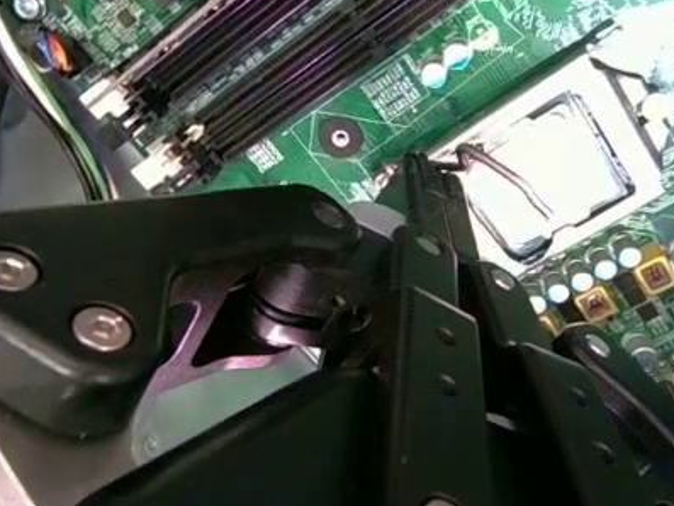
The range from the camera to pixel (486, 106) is 17 cm.
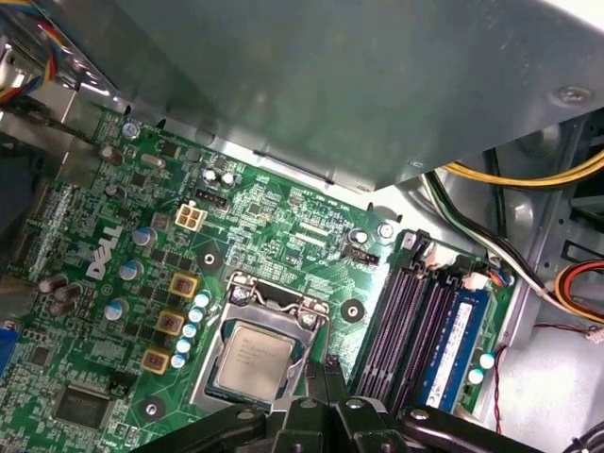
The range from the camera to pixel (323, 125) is 12 cm.
